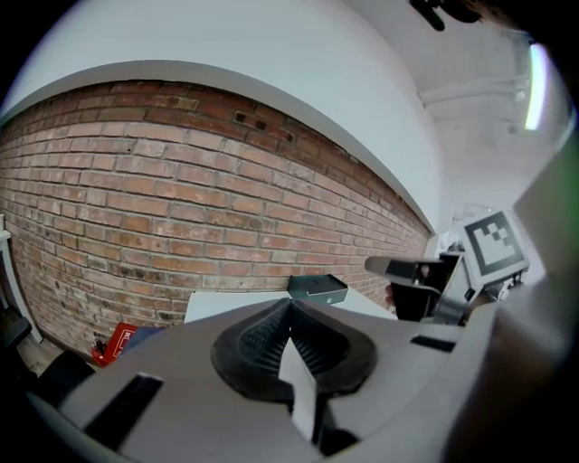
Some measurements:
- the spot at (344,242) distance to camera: 70.6 cm.
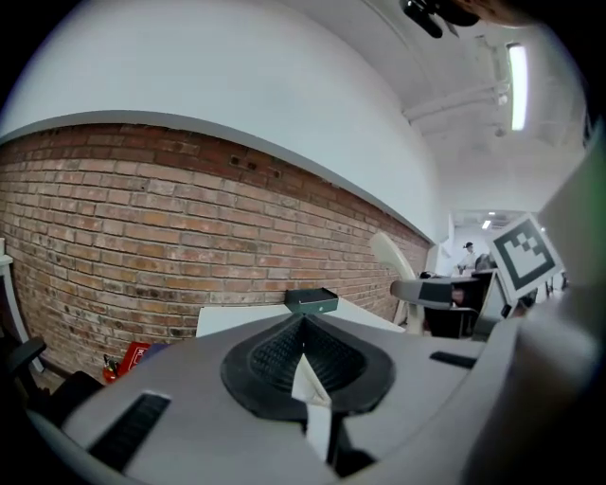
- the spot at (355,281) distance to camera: 99.3 cm.
